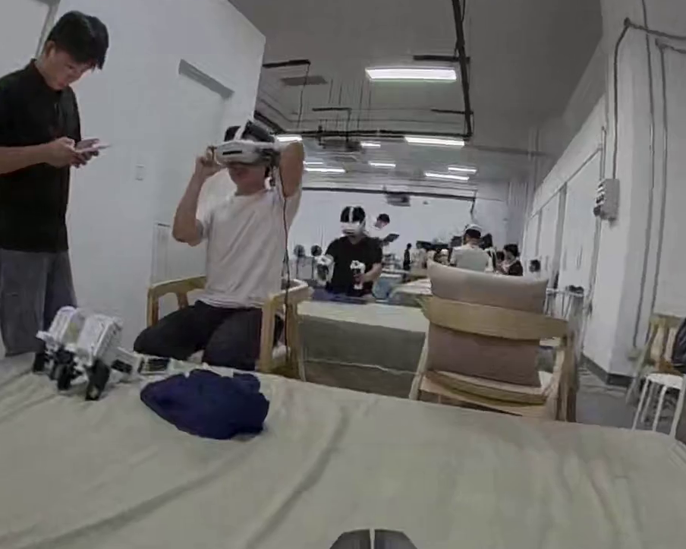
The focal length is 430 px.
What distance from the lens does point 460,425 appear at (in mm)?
902

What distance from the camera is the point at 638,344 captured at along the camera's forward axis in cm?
307.3

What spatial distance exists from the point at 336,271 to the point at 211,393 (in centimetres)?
281.7

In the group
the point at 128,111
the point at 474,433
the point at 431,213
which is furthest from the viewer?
the point at 431,213

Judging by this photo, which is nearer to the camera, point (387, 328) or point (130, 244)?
point (387, 328)

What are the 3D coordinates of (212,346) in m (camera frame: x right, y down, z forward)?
(-0.435, 0.228, 1.377)

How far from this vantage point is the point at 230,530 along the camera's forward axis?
45.6 cm

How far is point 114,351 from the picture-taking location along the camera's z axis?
978 mm

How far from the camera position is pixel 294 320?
1.622 meters

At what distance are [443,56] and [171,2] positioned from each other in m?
6.643

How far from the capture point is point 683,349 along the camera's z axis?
2.508 feet

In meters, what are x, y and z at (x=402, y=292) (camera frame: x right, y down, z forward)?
(0.750, 0.223, 5.422)

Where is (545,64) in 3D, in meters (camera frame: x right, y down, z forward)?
(3.750, -4.209, 7.216)

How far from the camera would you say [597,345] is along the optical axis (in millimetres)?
3564

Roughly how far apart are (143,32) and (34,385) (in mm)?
2613

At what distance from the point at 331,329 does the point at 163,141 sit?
1.962 meters

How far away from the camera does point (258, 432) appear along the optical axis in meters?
0.772

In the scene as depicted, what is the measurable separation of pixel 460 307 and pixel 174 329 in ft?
3.225

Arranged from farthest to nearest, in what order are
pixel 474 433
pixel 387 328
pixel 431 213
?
pixel 431 213 > pixel 387 328 > pixel 474 433

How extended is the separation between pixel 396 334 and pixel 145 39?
2.582 m

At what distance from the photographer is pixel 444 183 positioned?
7.855 metres

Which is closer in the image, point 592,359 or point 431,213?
point 592,359

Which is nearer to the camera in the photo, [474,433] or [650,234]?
[474,433]
